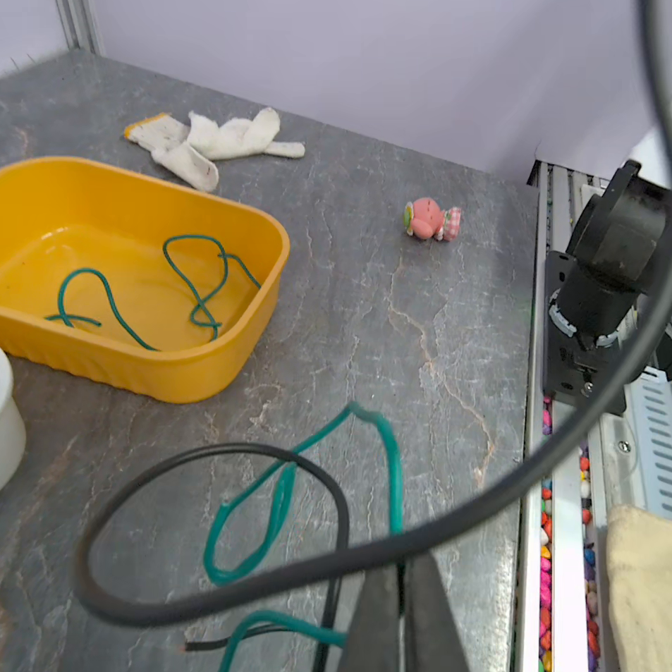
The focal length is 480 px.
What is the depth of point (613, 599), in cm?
28.8
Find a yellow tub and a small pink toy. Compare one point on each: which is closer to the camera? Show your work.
Yellow tub: pixel (51, 218), depth ≈ 42.0 cm
Small pink toy: pixel (427, 221), depth ≈ 50.0 cm
Comparison: 42.0 < 50.0
Answer: yellow tub
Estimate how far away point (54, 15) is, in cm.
70.0
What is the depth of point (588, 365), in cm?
41.9
